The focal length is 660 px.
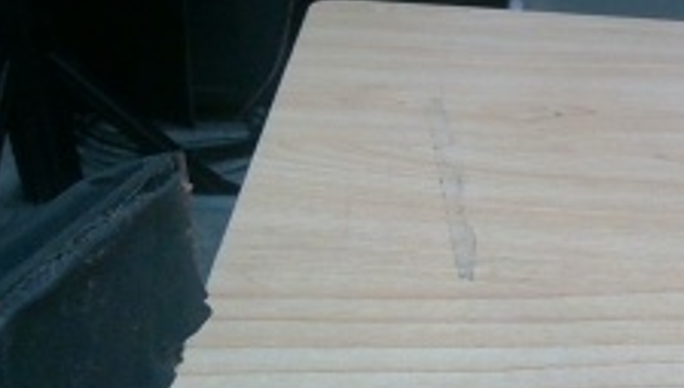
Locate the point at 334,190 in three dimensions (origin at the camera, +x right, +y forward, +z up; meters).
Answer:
(-0.002, 0.290, 0.002)

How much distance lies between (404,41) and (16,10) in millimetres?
703

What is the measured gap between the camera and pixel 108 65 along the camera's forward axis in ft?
4.823

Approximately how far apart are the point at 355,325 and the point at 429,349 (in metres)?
0.026

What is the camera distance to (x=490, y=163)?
309mm

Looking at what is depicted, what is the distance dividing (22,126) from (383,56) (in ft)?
2.631

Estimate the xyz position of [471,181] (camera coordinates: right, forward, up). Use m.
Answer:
(0.059, 0.295, 0.006)

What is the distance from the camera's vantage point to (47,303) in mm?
67

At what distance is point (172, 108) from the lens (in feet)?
4.945

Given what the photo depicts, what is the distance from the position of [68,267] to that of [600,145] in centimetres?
30.2

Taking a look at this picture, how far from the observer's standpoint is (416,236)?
262 millimetres

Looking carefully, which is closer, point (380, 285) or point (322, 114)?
point (380, 285)

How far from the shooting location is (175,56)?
4.743 feet

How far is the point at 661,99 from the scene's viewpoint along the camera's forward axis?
375 mm

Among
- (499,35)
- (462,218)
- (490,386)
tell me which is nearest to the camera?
(490,386)

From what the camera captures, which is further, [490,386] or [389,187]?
[389,187]

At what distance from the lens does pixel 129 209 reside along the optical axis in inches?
3.17

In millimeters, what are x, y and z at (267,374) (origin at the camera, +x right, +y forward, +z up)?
(-21, 205, -53)

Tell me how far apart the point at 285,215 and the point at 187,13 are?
4.025 ft

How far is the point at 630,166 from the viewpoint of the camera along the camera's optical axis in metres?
0.307

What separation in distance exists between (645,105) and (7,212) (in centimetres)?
112.4

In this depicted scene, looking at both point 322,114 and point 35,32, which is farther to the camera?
point 35,32

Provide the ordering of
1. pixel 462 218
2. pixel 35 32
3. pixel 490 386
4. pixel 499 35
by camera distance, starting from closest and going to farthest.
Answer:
pixel 490 386 → pixel 462 218 → pixel 499 35 → pixel 35 32
